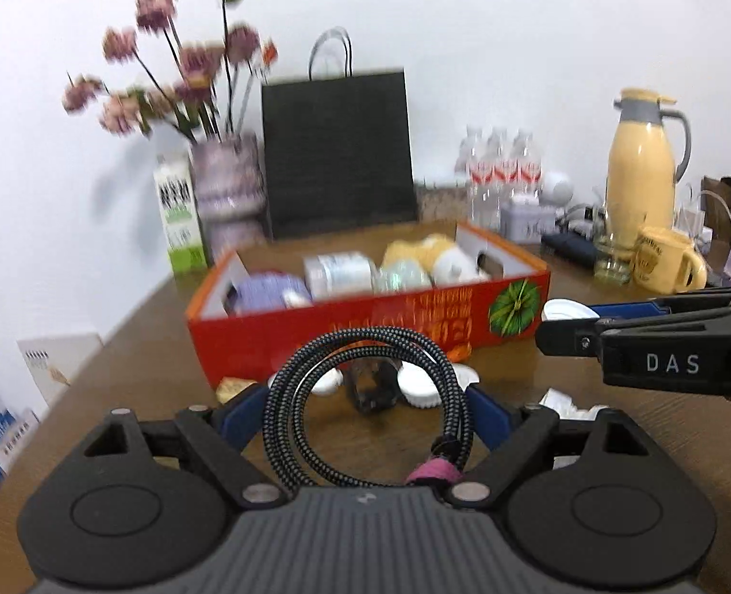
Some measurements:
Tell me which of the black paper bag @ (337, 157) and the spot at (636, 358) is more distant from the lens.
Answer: black paper bag @ (337, 157)
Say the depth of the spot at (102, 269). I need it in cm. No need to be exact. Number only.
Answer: 72
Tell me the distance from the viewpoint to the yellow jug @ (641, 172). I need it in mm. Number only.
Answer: 432
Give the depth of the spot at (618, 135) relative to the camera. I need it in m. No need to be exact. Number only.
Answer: 0.46
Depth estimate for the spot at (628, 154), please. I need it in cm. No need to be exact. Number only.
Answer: 45
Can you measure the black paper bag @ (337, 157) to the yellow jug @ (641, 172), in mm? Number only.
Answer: 526
